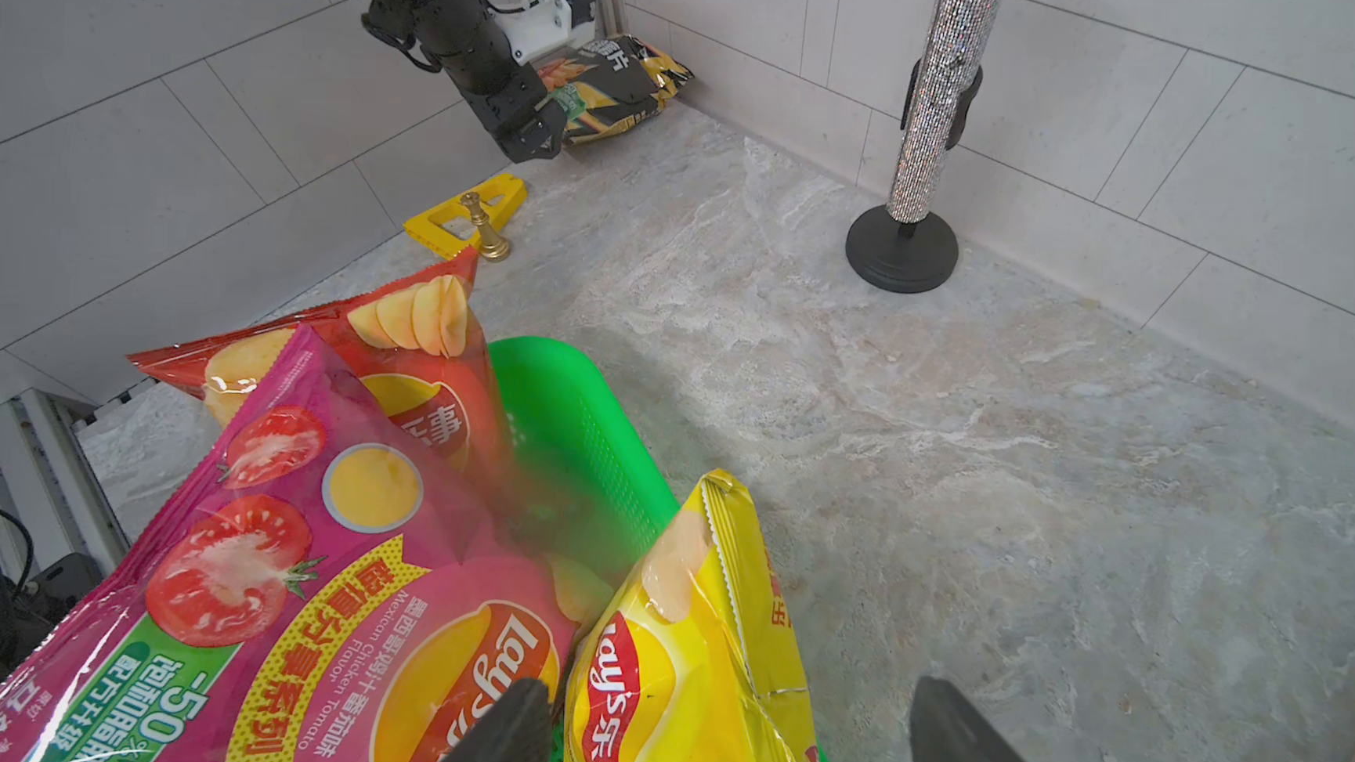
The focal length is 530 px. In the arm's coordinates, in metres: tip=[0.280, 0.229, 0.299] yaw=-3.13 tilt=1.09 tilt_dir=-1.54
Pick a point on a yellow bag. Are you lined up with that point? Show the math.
Yellow bag: pixel (691, 759)
Where the gripper would land if it went straight down: (742, 755)
Error right in the image ≈ -0.019 m
Error up in the image ≈ -0.001 m
Image right, in the arm's axes = (cos(yaw), sin(yaw)) = (cos(-3.13), sin(-3.13)) = (-1.000, -0.012)
Image up, in the arm's axes = (-sin(yaw), cos(yaw)) = (0.012, -1.000)
Move = error right × image right + error up × image up = -0.019 × (-1.000, -0.012) + (-0.001) × (0.012, -1.000) = (0.019, 0.001) m
Goal = tip + move = (0.280, 0.229) + (0.019, 0.001) = (0.299, 0.230) m
Distance to move = √(0.019² + 0.001²) = 0.019 m
Lined up (within 0.02 m)? 0.019 < 0.02, so yes
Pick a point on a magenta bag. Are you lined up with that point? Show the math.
Magenta bag: pixel (321, 612)
Where the gripper would land if it went straight down: (742, 755)
Error right in the image ≈ -0.181 m
Error up in the image ≈ 0.048 m
Image right, in the arm's axes = (cos(yaw), sin(yaw)) = (cos(-3.13), sin(-3.13)) = (-1.000, -0.012)
Image up, in the arm's axes = (-sin(yaw), cos(yaw)) = (0.012, -1.000)
Move = error right × image right + error up × image up = -0.181 × (-1.000, -0.012) + 0.048 × (0.012, -1.000) = (0.182, -0.046) m
Goal = tip + move = (0.280, 0.229) + (0.182, -0.046) = (0.462, 0.183) m
Distance to move = √(0.182² + (-0.046)²) = 0.188 m
Lined up (within 0.02 m)? 0.188 ≥ 0.02, so no
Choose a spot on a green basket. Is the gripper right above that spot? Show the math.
Green basket: pixel (572, 429)
Where the gripper would land if it went straight down: (742, 755)
Error right in the image ≈ -0.129 m
Error up in the image ≈ 0.200 m
Image right, in the arm's axes = (cos(yaw), sin(yaw)) = (cos(-3.13), sin(-3.13)) = (-1.000, -0.012)
Image up, in the arm's axes = (-sin(yaw), cos(yaw)) = (0.012, -1.000)
Move = error right × image right + error up × image up = -0.129 × (-1.000, -0.012) + 0.200 × (0.012, -1.000) = (0.131, -0.198) m
Goal = tip + move = (0.280, 0.229) + (0.131, -0.198) = (0.411, 0.031) m
Distance to move = √(0.131² + (-0.198)²) = 0.237 m
Lined up (within 0.02 m)? 0.237 ≥ 0.02, so no
